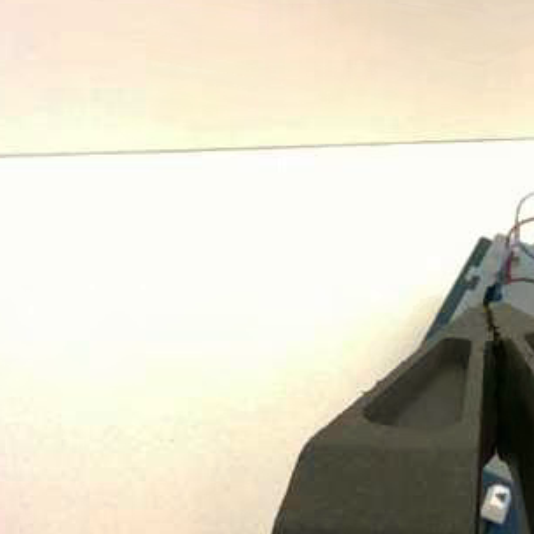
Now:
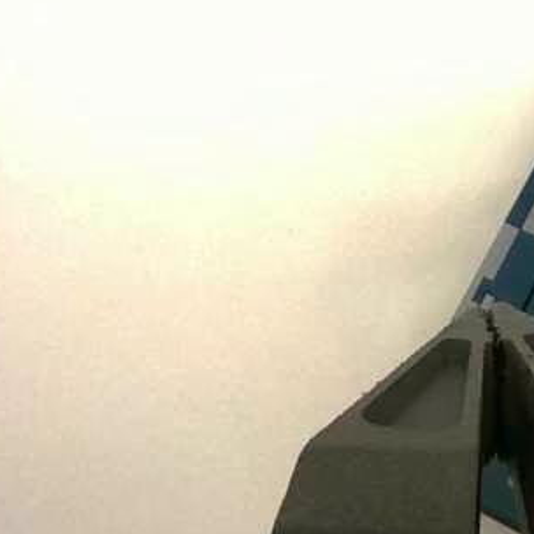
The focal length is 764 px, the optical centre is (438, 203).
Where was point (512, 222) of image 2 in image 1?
hidden
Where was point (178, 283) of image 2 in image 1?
[51, 495]
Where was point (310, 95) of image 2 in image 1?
[201, 312]
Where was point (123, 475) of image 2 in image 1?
out of view
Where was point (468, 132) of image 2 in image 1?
[348, 346]
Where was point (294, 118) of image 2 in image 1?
[184, 333]
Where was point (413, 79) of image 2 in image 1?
[299, 299]
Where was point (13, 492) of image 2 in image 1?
out of view
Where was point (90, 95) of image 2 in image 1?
out of view
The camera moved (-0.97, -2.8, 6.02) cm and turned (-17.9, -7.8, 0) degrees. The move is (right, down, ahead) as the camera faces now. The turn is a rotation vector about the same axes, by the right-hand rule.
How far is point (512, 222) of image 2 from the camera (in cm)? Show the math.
In image 1: hidden, so can't triangulate
Estimated depth ≈ 44.4 cm
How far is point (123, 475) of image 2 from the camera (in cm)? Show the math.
In image 1: out of view, so can't triangulate
Estimated depth ≈ 44.7 cm
